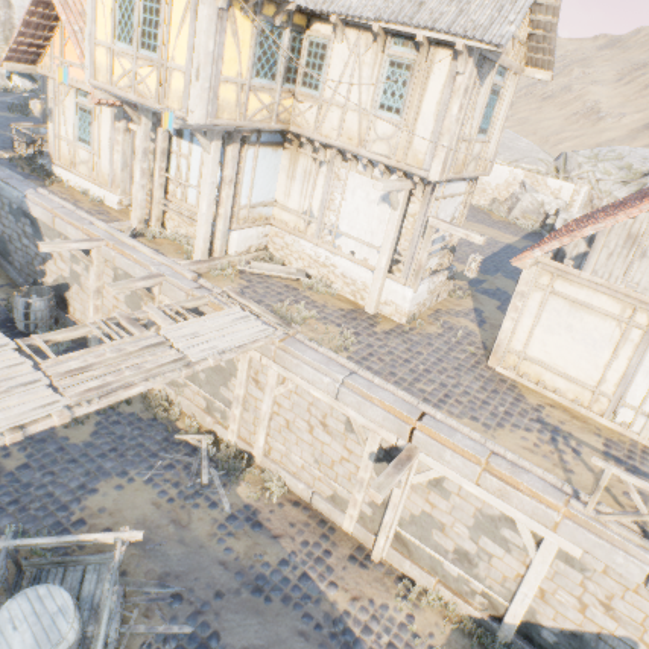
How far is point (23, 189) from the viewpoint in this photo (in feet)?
52.2

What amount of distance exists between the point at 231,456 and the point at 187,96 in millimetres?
8369

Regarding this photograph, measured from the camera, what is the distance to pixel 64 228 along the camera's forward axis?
48.3 ft

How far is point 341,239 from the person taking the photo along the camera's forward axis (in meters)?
13.7

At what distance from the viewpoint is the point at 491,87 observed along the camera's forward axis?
11.0 meters

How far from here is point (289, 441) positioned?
11725 millimetres

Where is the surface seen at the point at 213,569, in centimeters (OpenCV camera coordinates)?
(-201, 455, 1013)

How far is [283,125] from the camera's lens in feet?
41.5

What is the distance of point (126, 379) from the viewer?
8794mm

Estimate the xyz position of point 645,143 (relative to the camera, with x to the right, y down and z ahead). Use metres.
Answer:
(44.38, -24.96, 60.17)

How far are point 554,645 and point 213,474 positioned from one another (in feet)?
25.0

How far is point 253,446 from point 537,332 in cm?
735

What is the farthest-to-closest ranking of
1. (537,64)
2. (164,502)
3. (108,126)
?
(108,126) > (537,64) > (164,502)

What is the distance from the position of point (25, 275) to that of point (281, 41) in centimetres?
1161

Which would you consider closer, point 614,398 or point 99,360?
point 99,360

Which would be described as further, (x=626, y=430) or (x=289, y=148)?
(x=289, y=148)

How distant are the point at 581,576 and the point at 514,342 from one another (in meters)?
4.92

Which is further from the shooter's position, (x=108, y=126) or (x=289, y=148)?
(x=108, y=126)

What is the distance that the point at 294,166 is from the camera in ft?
45.8

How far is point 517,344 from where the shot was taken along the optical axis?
11356 millimetres

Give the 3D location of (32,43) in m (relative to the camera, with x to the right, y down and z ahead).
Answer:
(-9.09, -8.91, 15.61)

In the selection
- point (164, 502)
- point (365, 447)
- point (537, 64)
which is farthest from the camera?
point (537, 64)

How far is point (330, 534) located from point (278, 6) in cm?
1185
